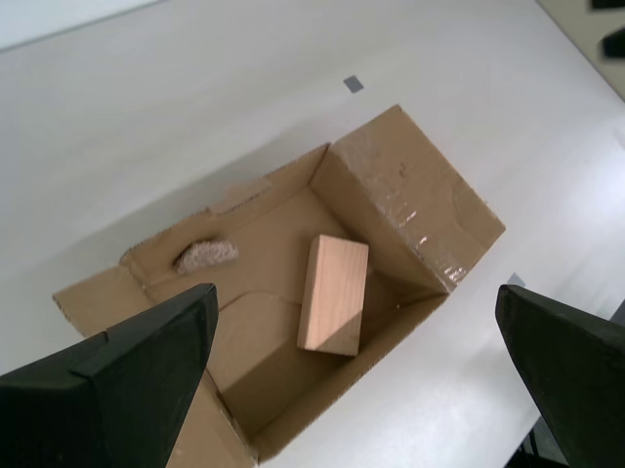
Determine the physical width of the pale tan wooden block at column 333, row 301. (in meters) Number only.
0.066
